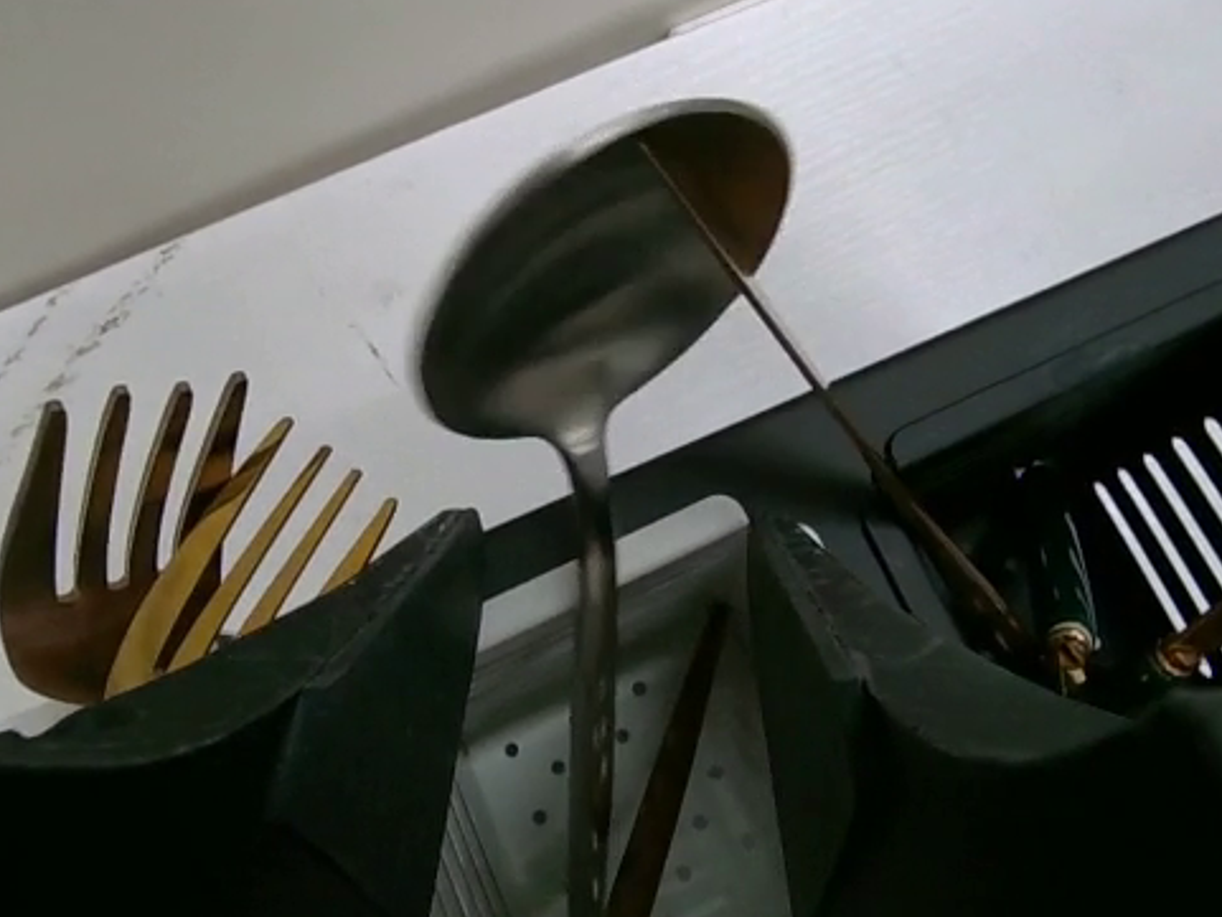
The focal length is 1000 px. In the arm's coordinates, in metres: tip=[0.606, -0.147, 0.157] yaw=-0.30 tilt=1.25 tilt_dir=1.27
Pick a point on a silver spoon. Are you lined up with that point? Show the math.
Silver spoon: at (595, 311)
Spot straight below the gripper: (606, 535)
Error right in the picture: about -0.001 m
Error up in the picture: about 0.027 m
Picture right, in the arm's axes = (cos(yaw), sin(yaw)) = (cos(-0.30), sin(-0.30)) = (0.955, -0.296)
Picture up, in the arm's axes = (-sin(yaw), cos(yaw)) = (0.296, 0.955)
Move = error right * picture right + error up * picture up = -0.001 * (0.955, -0.296) + 0.027 * (0.296, 0.955) = (0.007, 0.026) m
Target = tip + move = (0.606, -0.147) + (0.007, 0.026) = (0.613, -0.121) m
Length of the move = sqrt(0.007^2 + 0.026^2) = 0.027 m
Lined up (within 0.02 m)? 0.027 >= 0.02, so no
